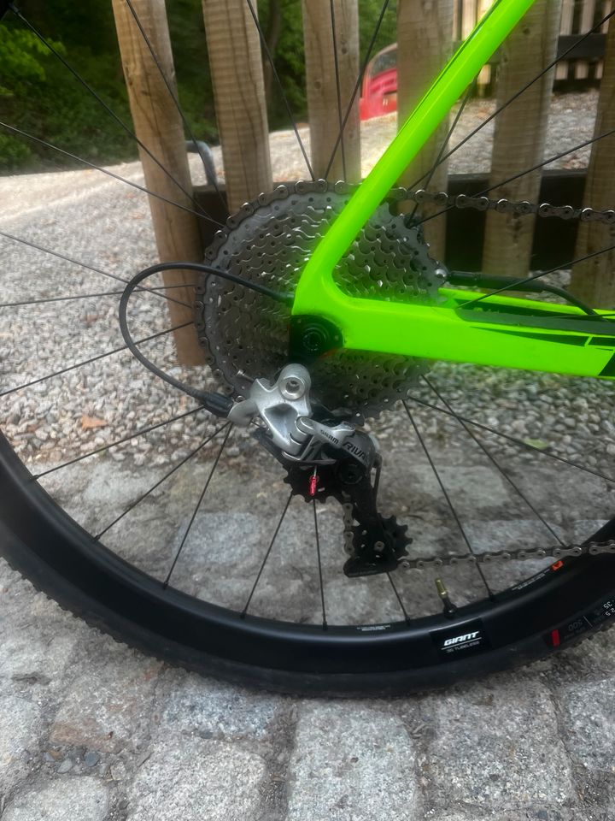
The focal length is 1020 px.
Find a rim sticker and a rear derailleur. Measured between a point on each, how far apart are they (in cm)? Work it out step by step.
Rim sticker: at (460, 640), depth: about 79.6 cm
Rear derailleur: at (325, 463), depth: about 74.0 cm
Difference across the image: about 17.6 cm
Depth difference = 79.6 - 74.0 = 5.6 cm
Straight-line distance = sqrt(difference across the image^2 + depth difference^2) = sqrt(17.6^2 + 5.6^2) = 18.5 cm
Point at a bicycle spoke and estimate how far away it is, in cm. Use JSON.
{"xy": [109, 111], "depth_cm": 88.6}
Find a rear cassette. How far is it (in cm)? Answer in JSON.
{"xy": [280, 266], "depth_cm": 74.7}
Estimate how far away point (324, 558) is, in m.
0.939
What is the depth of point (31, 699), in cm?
81.8
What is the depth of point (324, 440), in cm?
72.6
